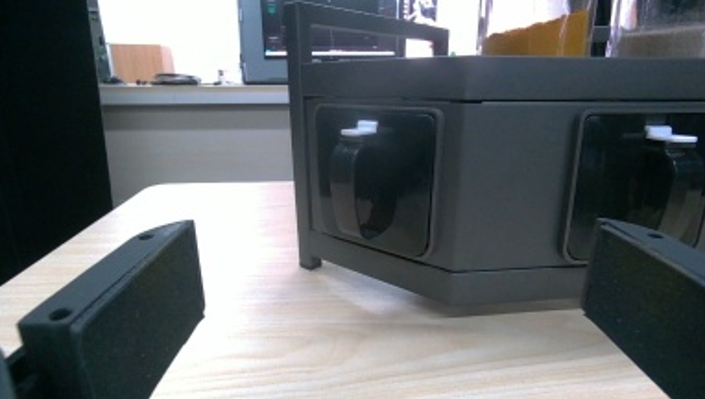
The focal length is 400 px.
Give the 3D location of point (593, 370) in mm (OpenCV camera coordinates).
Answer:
(129, 91, 211)

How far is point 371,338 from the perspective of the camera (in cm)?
23.7

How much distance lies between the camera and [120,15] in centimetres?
355.6

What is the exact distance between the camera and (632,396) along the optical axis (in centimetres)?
19.2

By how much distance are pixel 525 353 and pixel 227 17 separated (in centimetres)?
381.1

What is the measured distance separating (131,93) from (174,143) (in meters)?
0.221

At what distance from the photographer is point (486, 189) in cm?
22.9

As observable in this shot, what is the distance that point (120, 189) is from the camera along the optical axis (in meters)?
1.550

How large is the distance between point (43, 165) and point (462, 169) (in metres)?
1.392

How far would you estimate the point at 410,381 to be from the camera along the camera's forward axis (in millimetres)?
203

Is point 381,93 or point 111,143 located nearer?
point 381,93

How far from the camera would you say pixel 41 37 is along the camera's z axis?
1.130 metres

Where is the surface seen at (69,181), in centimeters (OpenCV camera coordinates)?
(-87.8, -5.4, 123.5)

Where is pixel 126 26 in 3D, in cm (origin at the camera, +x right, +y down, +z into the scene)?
(-201.3, -153.7, 357.8)

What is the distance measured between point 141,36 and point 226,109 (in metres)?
2.721

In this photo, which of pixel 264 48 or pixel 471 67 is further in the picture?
pixel 264 48

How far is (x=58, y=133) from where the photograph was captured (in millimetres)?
1195

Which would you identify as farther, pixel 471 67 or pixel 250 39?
pixel 250 39

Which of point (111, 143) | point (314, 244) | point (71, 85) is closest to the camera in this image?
point (314, 244)

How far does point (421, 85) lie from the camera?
0.230 meters

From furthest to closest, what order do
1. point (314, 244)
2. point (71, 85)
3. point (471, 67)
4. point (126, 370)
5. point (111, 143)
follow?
point (111, 143) → point (71, 85) → point (314, 244) → point (471, 67) → point (126, 370)

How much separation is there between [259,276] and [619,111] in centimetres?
26.5

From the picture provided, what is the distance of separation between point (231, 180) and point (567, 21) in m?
1.509
